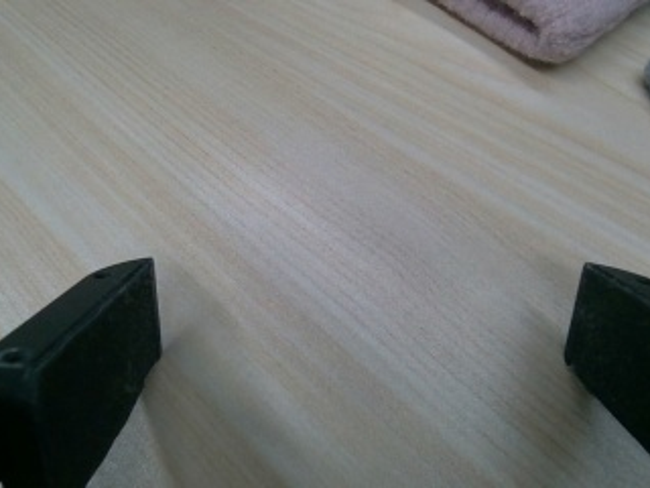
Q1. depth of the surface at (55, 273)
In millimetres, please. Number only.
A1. 107

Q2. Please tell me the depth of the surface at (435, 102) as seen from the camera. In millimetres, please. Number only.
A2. 133

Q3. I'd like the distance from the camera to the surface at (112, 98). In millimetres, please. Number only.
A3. 133

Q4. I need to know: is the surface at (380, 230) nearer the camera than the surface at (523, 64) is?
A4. yes

